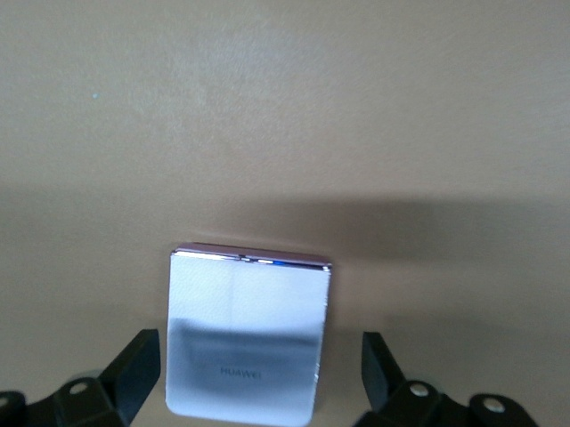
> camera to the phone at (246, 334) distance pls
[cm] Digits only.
16.5
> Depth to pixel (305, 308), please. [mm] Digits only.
163
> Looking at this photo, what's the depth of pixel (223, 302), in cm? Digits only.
16.4
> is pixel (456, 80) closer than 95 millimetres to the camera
No
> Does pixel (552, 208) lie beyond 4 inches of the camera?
Yes
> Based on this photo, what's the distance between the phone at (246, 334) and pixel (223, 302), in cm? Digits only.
1.9
